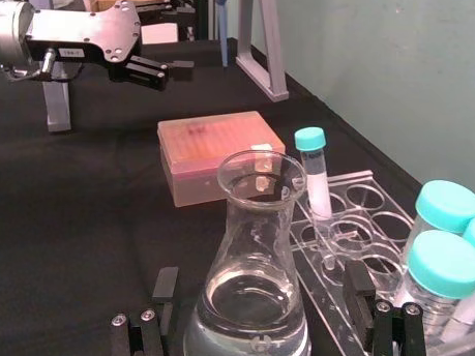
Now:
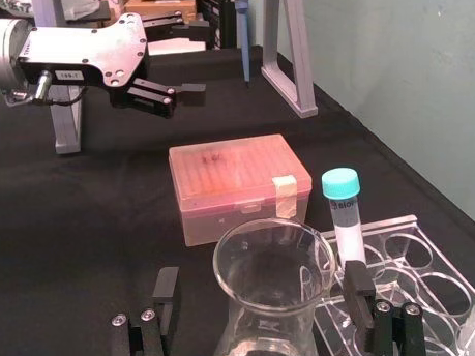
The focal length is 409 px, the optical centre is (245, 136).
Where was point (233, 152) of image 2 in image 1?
[215, 126]
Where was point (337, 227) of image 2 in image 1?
[308, 175]
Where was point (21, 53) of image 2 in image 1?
[27, 31]
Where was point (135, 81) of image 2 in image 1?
[131, 58]
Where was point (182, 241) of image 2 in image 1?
[172, 203]
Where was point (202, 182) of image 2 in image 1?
[189, 149]
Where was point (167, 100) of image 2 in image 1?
[161, 74]
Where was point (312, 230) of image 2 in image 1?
[289, 157]
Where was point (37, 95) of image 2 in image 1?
[44, 69]
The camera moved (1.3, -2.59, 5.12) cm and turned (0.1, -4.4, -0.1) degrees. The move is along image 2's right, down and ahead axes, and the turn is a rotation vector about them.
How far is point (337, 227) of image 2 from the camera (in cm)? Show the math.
In image 1: (308, 175)
Lens distortion: small
Without the rotation = (308, 175) rotated by (-0.1, 4.4, 0.1) degrees = (341, 176)
Shift in y = 176 − 227 = -51 px
Pixels from centre = 176 − 136 = 40 px
Depth = (focal length × move down − pixels from centre × move ahead) / shift = (409 × (-2.59) − 40 × 5.12) / (-51) = (-1059.31 − 204.8) / (-51) = -1264.11 / (-51) = 24.8 cm
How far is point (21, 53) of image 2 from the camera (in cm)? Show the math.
In image 1: (27, 31)
Lens distortion: small
Without the rotation = (27, 31) rotated by (-0.1, 4.4, 0.1) degrees = (66, 35)
Shift in x = 66 − 21 = 45 px
Pixels from centre = 66 − 245 = -179 px
Depth = (focal length × move right − pixels from centre × move ahead) / shift = (409 × 1.3 − (-179) × 5.12) / 45 = (531.7 − (-916.48)) / 45 = 1448.18 / 45 = 32.2 cm
